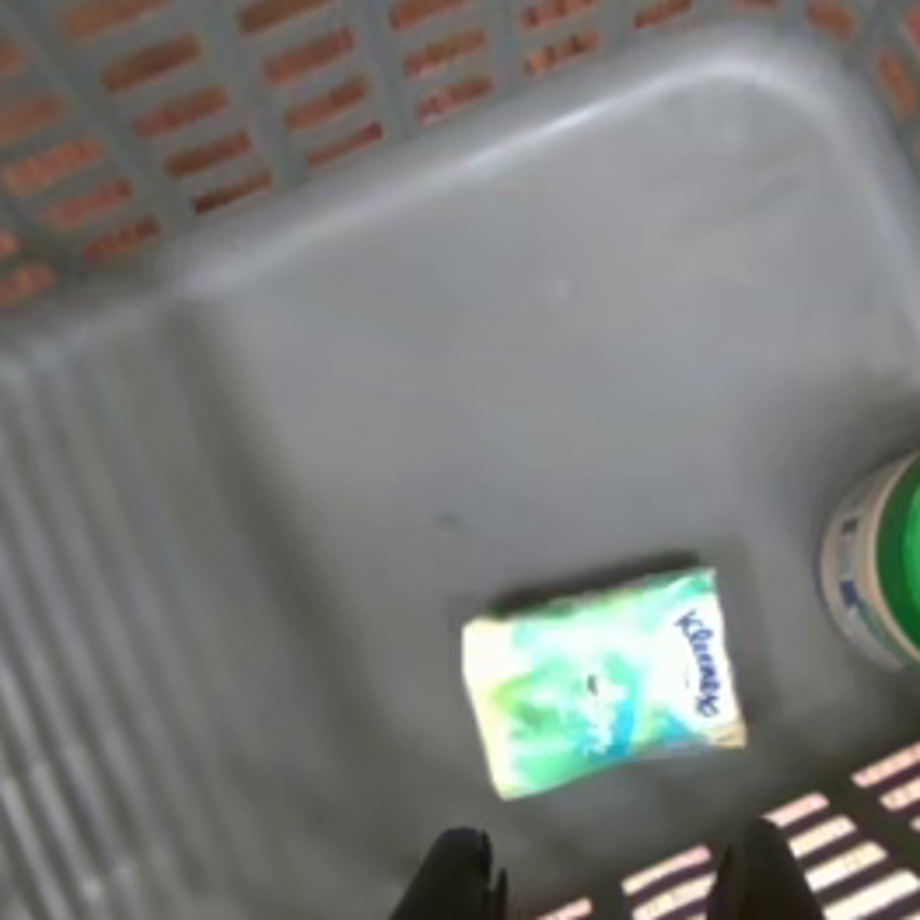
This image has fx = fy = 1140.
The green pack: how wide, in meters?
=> 0.048m
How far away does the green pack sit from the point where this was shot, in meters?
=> 0.322m
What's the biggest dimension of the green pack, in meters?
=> 0.074m
